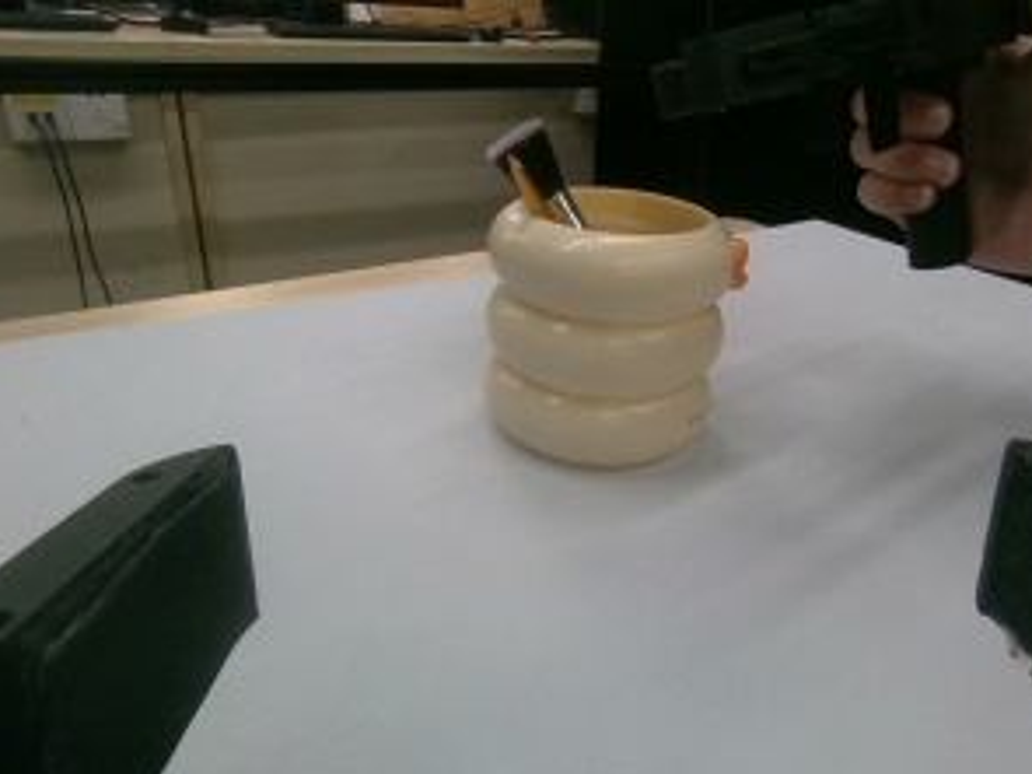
Is the breadth of the cup at 603,306 smaller than 60 mm? Return a boolean. Answer: False
What's the z-distance of the makeup brush at 526,148 from the camera? Answer: Roughly 291 mm from the viewpoint.
